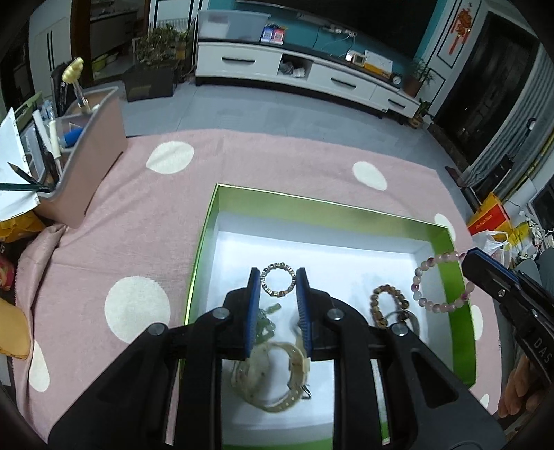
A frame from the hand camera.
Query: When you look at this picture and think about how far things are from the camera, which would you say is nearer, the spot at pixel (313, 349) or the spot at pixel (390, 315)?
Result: In this photo, of the spot at pixel (313, 349) and the spot at pixel (390, 315), the one closer to the camera is the spot at pixel (313, 349).
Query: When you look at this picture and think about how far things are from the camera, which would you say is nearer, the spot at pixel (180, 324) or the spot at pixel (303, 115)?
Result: In this photo, of the spot at pixel (180, 324) and the spot at pixel (303, 115), the one closer to the camera is the spot at pixel (180, 324).
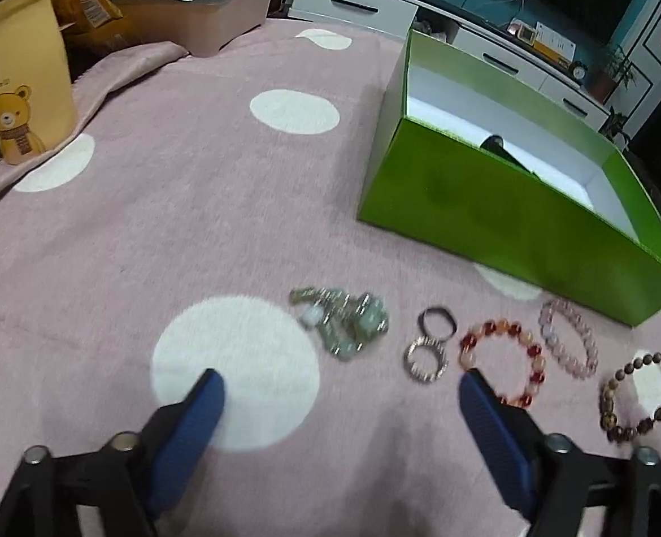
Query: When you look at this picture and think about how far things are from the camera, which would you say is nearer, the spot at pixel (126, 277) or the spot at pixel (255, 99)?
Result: In this photo, of the spot at pixel (126, 277) and the spot at pixel (255, 99), the one closer to the camera is the spot at pixel (126, 277).
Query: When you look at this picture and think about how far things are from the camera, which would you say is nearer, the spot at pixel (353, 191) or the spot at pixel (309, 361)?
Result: In this photo, of the spot at pixel (353, 191) and the spot at pixel (309, 361), the one closer to the camera is the spot at pixel (309, 361).
